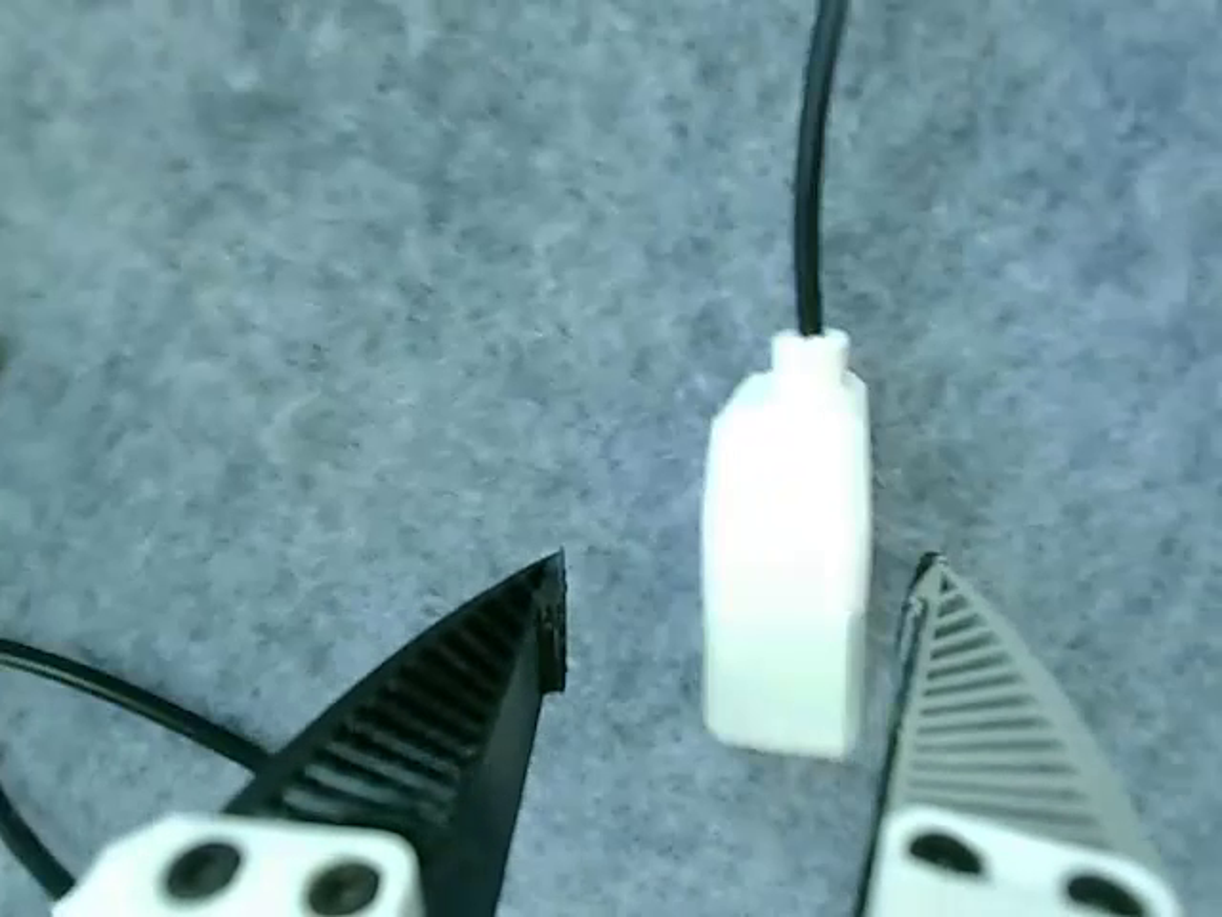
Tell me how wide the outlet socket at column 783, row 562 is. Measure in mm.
23 millimetres

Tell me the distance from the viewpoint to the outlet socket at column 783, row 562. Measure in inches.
4.7 inches

